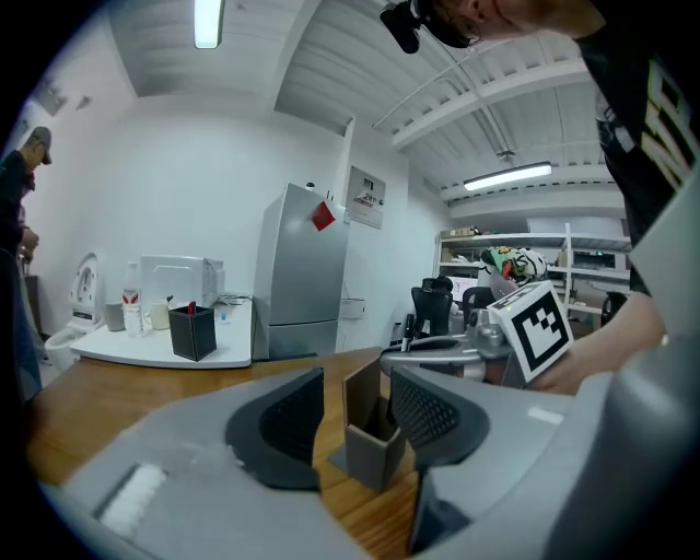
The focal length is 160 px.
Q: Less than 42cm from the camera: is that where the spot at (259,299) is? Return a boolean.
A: False
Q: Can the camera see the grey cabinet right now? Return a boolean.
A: True
